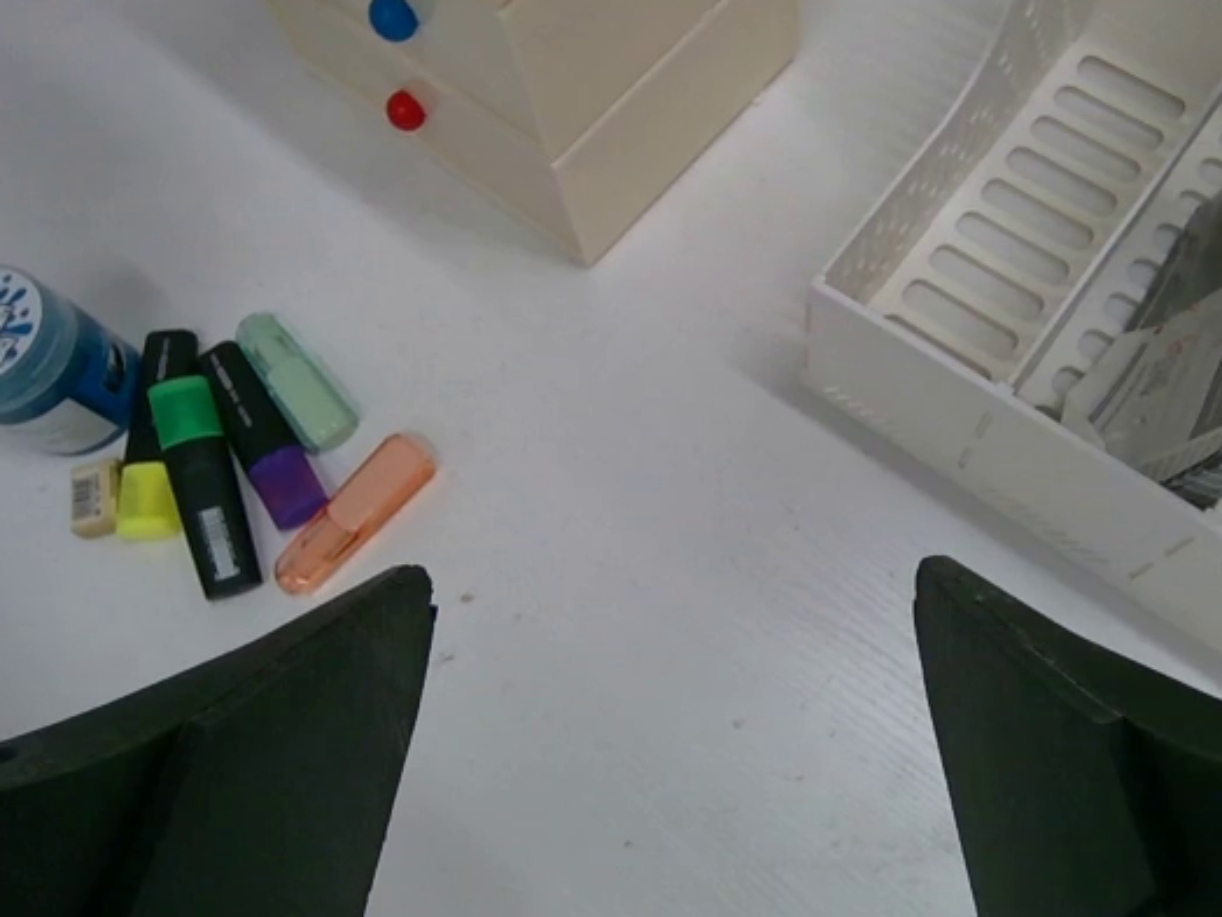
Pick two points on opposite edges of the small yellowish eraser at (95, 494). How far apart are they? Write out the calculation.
Physical size ≈ 3.4 cm
Edges: (95, 465), (95, 537)
Size in the image = 537 - 465 = 72 px
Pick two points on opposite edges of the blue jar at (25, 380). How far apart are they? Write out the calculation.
Physical size ≈ 6.1 cm
Edges: (2, 426), (67, 302)
Size in the image = sqrt((67 - 2)^2 + (426 - 302)^2) = 140 px
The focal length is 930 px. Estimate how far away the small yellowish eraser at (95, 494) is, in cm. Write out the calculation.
Distance = focal length * physical size / size in the image = 930 * 3.4 / 72 = 43.9 cm
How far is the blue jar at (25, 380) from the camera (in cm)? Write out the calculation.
Distance = focal length * physical size / size in the image = 930 * 6.1 / 140 = 40.5 cm
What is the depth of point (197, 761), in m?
0.081
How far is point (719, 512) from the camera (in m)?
0.409
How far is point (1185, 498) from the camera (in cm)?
31.4
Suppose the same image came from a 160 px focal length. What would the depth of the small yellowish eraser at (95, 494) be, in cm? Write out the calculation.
Distance = focal length * physical size / size in the image = 160 * 3.4 / 72 = 7.6 cm
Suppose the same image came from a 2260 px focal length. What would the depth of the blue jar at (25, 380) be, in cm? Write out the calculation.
Distance = focal length * physical size / size in the image = 2260 * 6.1 / 140 = 98.5 cm
